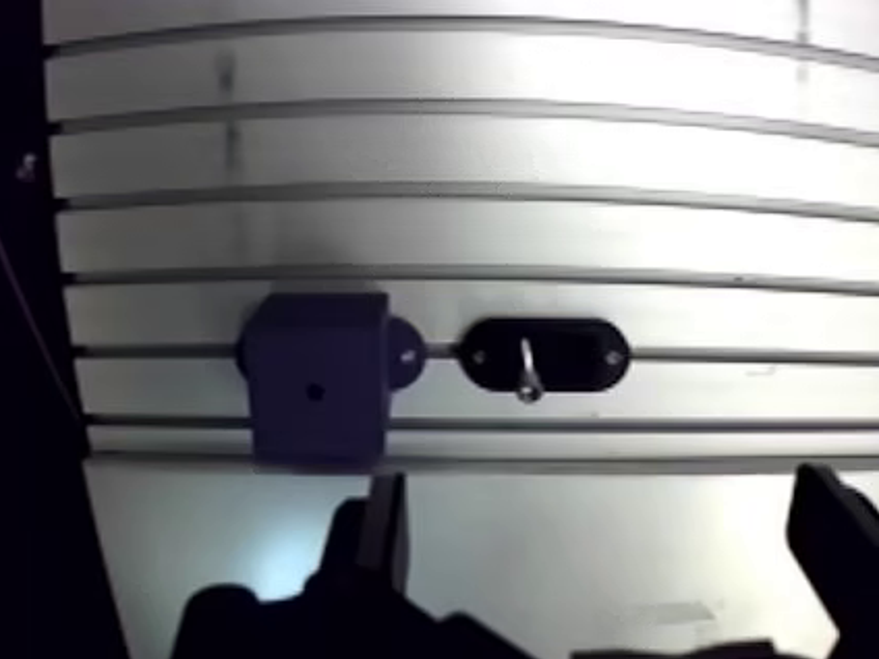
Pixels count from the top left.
Express, in the camera's frame, the shift needed to bring the bolt at (531, 374) to the location of the black holder at (593, 353): left/right, up/down, forward/back. (Unit: cm) right by 4.0; up by 1.3; forward by 2.4
In the picture, would the bolt be moved right or left to get to the blue block at (318, 405)? left
Is the black holder at (593, 353) over 6 cm across? (yes/no) No
